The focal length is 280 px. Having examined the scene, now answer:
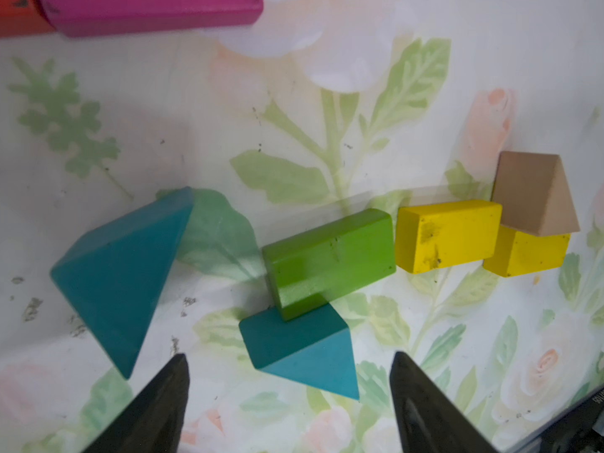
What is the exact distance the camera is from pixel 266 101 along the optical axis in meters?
0.11

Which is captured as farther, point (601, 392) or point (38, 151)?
point (601, 392)

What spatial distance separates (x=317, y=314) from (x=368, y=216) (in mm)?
49

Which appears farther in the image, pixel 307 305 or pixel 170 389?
pixel 307 305

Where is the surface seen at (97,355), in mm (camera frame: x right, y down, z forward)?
(-80, 47, 110)

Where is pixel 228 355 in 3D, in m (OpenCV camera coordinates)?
(-0.035, 0.056, 0.134)

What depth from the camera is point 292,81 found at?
0.365ft

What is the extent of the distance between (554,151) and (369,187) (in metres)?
0.15

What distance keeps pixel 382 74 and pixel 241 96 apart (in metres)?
0.07

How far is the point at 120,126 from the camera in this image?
9.3cm

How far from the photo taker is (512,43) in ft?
0.50

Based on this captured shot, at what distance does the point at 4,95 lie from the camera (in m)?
0.08

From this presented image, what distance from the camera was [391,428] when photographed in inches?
7.74

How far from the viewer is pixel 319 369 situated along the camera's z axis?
11.9 centimetres

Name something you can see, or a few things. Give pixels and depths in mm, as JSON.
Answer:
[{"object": "green block", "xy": [330, 260], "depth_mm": 124}, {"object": "teal triangle", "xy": [300, 356], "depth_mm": 113}]

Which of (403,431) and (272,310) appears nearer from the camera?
(403,431)

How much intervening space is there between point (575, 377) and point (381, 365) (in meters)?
0.26

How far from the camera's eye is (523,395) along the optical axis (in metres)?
0.26
